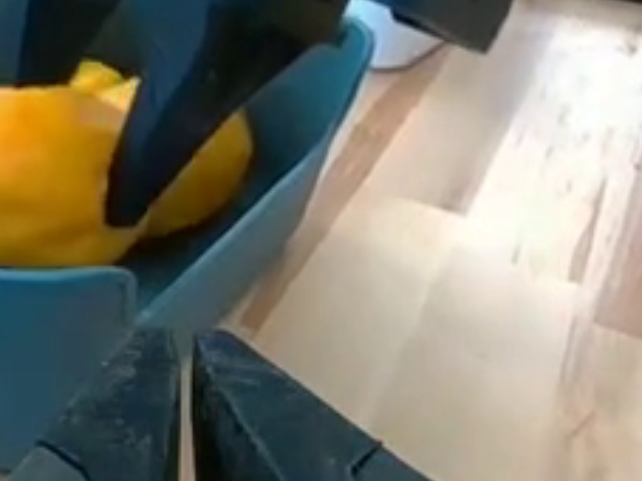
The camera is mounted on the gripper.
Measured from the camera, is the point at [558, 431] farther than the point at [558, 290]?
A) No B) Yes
A
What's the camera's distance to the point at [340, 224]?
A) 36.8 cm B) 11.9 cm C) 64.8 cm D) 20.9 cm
A
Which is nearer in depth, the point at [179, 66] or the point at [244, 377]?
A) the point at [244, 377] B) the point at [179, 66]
A
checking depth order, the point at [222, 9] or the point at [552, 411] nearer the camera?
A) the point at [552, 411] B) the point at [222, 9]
B
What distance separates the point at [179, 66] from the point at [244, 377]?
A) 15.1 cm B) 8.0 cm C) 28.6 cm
A
